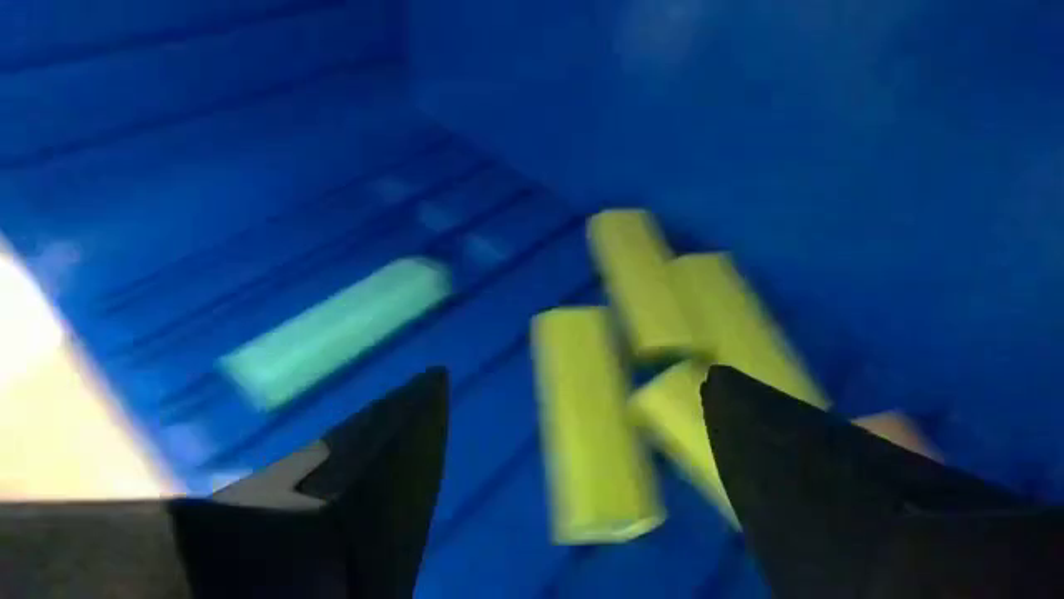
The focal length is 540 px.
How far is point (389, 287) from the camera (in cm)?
22.7
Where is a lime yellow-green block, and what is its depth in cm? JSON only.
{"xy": [577, 360], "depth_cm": 20.2}
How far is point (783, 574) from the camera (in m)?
0.079
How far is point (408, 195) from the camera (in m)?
0.271
